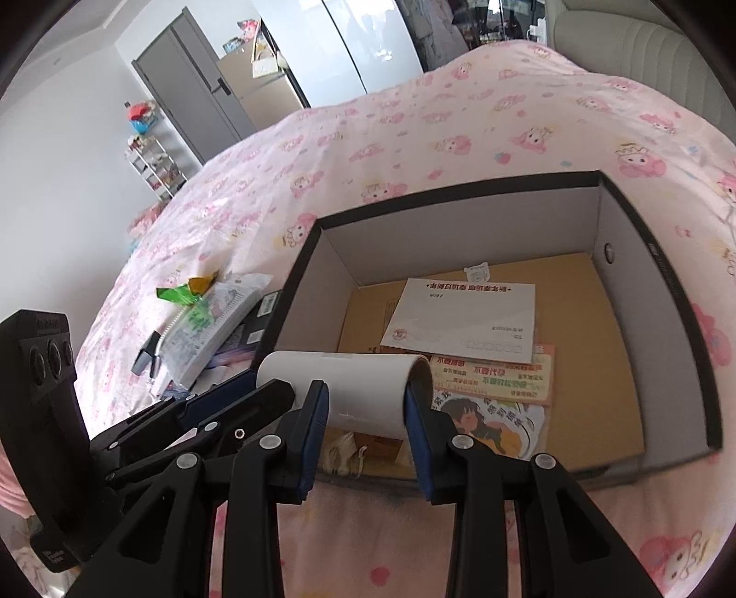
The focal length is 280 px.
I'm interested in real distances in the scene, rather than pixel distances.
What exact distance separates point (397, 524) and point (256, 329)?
265 millimetres

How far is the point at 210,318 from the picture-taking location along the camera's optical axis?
36.7 centimetres

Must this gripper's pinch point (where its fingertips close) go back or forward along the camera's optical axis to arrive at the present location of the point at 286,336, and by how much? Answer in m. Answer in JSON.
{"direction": "forward", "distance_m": 0.097}

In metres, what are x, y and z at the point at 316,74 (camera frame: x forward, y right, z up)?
(1.303, -0.305, 1.523)

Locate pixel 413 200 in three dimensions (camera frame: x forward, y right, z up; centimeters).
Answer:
(24.5, 4.6, 10.5)

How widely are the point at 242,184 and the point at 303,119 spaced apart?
0.34 metres

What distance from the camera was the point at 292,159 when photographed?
0.68 m

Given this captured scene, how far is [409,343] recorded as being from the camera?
0.26 m

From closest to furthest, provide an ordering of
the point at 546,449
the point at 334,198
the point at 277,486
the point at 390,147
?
the point at 277,486 < the point at 546,449 < the point at 334,198 < the point at 390,147

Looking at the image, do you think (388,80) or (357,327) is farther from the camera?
(388,80)

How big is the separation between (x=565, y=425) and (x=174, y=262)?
806 mm

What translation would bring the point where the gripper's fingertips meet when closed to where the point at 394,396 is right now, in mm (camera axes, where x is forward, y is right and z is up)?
(-17, 11, 3)

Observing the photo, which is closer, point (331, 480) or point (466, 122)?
point (331, 480)

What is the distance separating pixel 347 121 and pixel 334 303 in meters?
0.71

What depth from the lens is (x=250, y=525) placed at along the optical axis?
0.04 meters

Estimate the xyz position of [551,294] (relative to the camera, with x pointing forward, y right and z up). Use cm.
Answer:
(22.3, 17.5, 1.9)

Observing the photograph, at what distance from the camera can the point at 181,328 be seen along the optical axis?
1.333ft

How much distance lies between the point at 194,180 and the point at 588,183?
56.82 inches

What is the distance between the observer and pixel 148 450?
111 millimetres

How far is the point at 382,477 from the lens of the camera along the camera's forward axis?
198mm

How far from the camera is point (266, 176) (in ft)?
2.26

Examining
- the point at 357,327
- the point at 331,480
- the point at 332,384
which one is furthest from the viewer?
the point at 357,327

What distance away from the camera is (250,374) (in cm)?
16.2

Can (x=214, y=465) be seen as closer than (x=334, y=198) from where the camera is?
Yes

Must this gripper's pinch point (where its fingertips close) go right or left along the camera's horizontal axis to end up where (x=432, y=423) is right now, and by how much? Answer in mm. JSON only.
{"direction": "right", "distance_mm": 22}

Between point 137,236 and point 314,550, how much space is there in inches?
99.20

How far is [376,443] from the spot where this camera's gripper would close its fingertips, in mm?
104
